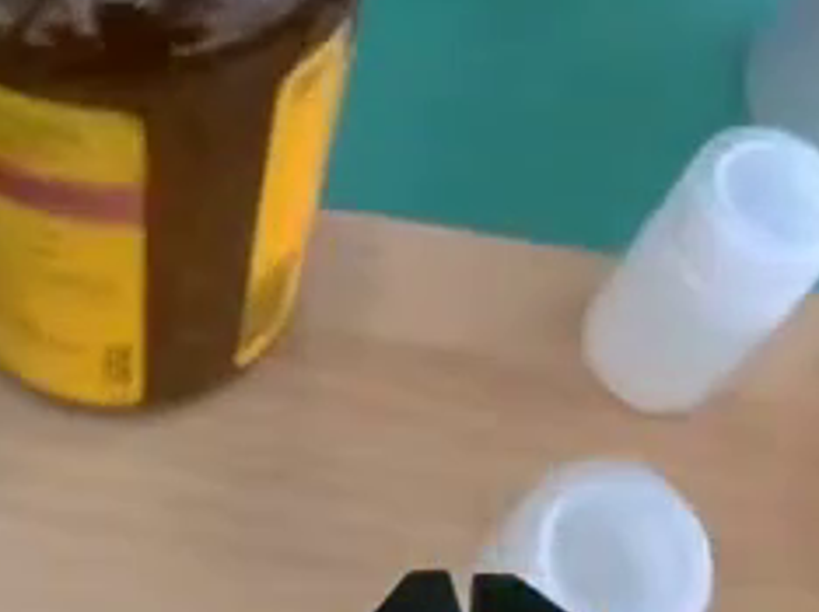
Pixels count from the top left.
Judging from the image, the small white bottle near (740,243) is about 63 mm long.
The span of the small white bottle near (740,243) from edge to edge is 31 mm.
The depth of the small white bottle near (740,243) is 201 mm.
